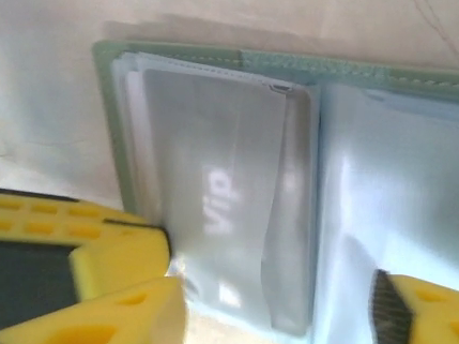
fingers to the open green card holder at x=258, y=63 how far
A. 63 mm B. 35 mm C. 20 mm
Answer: A
